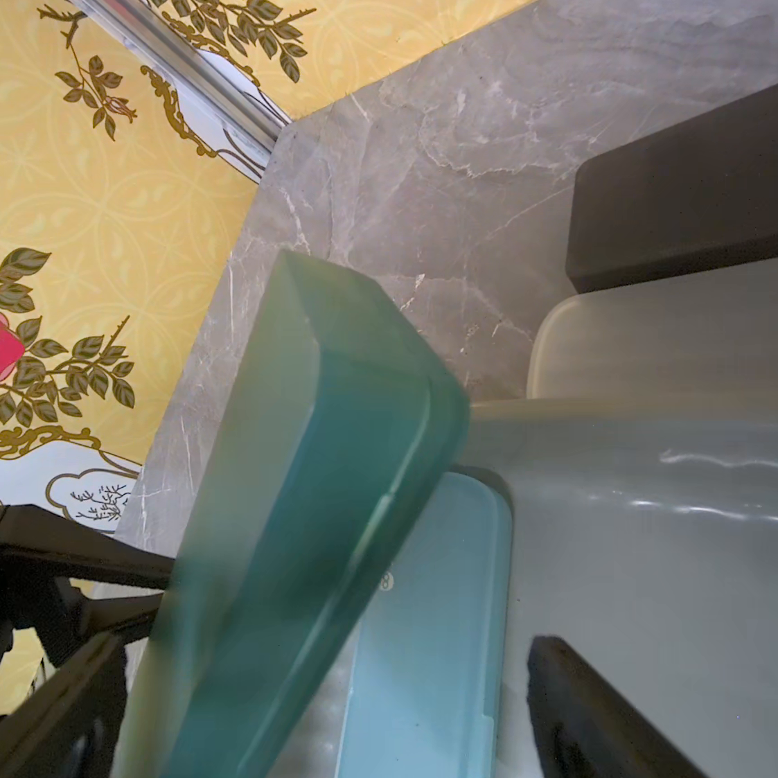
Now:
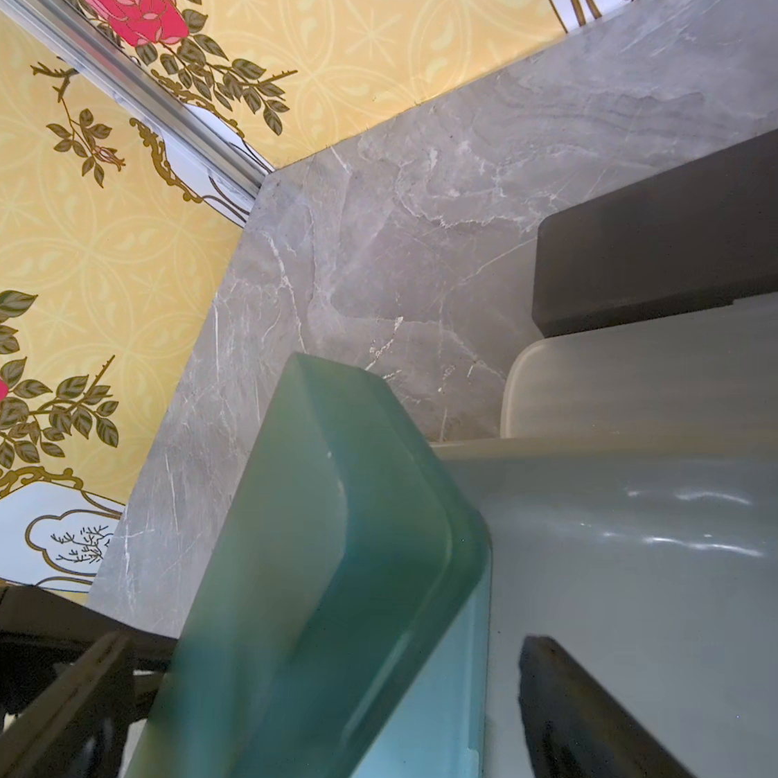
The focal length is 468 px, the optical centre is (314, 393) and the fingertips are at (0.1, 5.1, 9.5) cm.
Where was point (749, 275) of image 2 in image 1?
out of view
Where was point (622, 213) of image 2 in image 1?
[670, 152]
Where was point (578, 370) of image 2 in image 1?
[614, 328]
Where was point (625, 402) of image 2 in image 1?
[665, 363]
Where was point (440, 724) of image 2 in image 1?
[455, 688]
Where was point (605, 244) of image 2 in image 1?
[651, 187]
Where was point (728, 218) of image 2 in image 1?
out of view
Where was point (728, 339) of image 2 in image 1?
out of view
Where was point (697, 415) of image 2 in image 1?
[746, 376]
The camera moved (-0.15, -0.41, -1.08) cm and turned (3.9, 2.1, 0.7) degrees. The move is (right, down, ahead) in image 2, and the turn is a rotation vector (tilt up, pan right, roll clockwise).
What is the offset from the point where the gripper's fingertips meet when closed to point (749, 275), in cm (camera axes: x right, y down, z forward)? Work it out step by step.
Same point in image 1: out of view, so can't triangulate
Estimated depth ≈ 18.9 cm
Right of the camera ≈ 17.6 cm
Down from the camera ≈ -4.5 cm
From the fingertips = (right, down, depth) - fingertips = (17.6, -4.5, 18.9) - (0.1, 5.1, 9.5) = (17.5, -9.6, 9.4) cm
Between the fingers? no
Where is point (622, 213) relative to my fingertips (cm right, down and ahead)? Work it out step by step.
Same point in image 1: (670, 152)
Lens distortion: small, but non-square pixels can throw off triangulation
Estimated depth ≈ 24.1 cm
Right of the camera ≈ 15.8 cm
Down from the camera ≈ -8.7 cm
From the fingertips = (right, down, depth) - fingertips = (15.8, -8.7, 24.1) - (0.1, 5.1, 9.5) = (15.7, -13.8, 14.6) cm
Between the fingers? no
